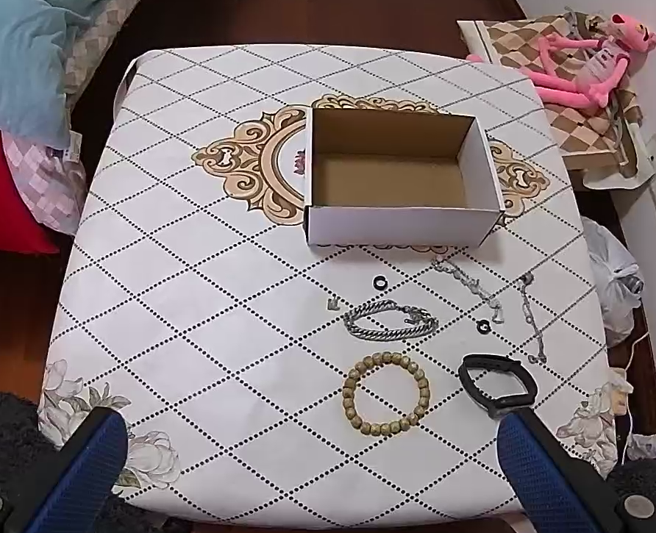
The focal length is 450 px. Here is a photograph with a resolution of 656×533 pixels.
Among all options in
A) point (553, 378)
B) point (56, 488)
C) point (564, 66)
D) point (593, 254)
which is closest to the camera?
point (56, 488)

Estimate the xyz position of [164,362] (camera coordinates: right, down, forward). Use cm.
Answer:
(-14.6, 8.5, 37.9)

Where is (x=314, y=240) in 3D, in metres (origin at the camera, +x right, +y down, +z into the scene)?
(-0.013, -0.024, 0.429)

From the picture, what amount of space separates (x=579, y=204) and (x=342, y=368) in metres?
0.855

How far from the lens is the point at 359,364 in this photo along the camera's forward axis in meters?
0.384

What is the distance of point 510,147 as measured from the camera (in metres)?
0.510

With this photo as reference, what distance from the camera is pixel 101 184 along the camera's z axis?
458 millimetres

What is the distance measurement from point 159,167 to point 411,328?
0.320 meters

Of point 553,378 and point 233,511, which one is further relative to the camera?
point 553,378

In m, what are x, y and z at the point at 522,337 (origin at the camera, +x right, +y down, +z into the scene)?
(0.190, 0.068, 0.407)

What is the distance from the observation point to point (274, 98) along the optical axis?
52.4 cm

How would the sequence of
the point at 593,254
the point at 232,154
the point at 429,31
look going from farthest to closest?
the point at 429,31, the point at 593,254, the point at 232,154

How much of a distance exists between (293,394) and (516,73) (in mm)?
537

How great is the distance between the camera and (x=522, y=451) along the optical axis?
0.096 metres

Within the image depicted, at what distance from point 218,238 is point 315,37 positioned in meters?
1.047

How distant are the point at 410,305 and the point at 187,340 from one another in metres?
0.206

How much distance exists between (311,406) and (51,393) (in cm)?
24.5

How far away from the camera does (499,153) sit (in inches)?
19.87

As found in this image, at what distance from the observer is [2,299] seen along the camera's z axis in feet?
2.738

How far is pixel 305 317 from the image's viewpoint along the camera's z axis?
0.405 metres

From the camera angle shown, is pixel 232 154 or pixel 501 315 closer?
pixel 501 315

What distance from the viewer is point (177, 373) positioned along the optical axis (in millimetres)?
376

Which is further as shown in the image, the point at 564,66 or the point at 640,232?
the point at 564,66
